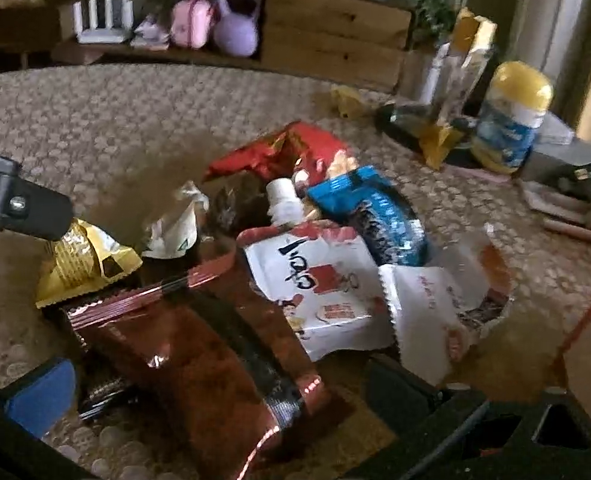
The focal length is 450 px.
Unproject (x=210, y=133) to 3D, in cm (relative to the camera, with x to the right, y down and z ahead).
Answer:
(-7.6, -9.7, 39.5)

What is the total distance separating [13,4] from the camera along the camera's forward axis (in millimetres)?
1434

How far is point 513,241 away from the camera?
342mm

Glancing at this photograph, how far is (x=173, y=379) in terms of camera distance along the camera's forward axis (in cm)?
15.4

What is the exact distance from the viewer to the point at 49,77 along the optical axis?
1.544 ft

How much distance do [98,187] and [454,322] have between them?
0.846 ft

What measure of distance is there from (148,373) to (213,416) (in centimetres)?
3.0

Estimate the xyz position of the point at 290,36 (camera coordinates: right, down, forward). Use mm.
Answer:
(2, -703, 1440)

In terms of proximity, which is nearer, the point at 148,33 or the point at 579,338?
the point at 579,338

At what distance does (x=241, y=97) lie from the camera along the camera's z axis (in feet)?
1.538

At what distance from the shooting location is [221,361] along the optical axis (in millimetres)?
159

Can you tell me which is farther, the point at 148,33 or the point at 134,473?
the point at 148,33

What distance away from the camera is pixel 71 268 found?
0.206 metres

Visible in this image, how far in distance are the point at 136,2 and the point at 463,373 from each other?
1.818 metres

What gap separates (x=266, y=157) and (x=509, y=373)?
0.655 ft

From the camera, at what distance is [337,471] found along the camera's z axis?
0.179 m

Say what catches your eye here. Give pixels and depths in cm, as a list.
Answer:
- white pouch [315,284]: 22.0 cm
- shiny brown bag [219,362]: 15.9 cm

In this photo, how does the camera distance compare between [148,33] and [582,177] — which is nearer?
[582,177]
